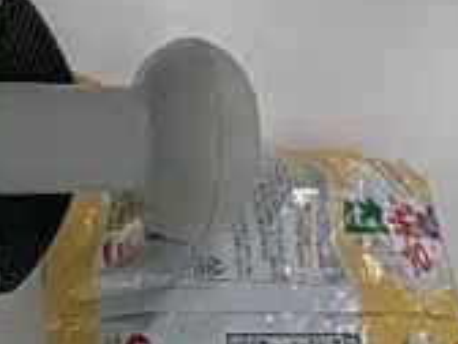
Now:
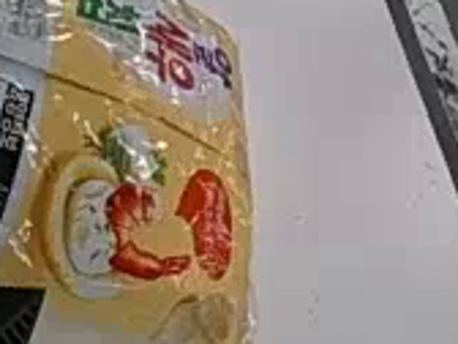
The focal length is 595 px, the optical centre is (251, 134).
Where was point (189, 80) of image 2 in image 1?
[428, 261]
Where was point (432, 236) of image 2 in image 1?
out of view
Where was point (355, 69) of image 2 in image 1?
out of view
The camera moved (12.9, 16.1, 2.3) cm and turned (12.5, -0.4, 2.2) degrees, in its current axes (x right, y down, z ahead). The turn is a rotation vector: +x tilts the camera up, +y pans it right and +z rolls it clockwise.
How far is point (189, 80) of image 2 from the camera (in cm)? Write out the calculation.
In image 1: (428, 261)
Lens distortion: small
Without the rotation = (428, 261) rotated by (-12.5, 0.4, -2.2) degrees = (454, 398)
Shift in y = 398 - 80 = 318 px
Pixels from centre = 398 - 134 = 264 px
Depth = (focal length * move down - pixels from centre * move ahead) / shift = (595 * 16.1 - 264 * 2.3) / 318 = (9579.5 - 607.2) / 318 = 8972.3 / 318 = 28.2 cm
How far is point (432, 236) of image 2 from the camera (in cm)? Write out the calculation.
In image 1: out of view, so can't triangulate
Depth: about 46.4 cm
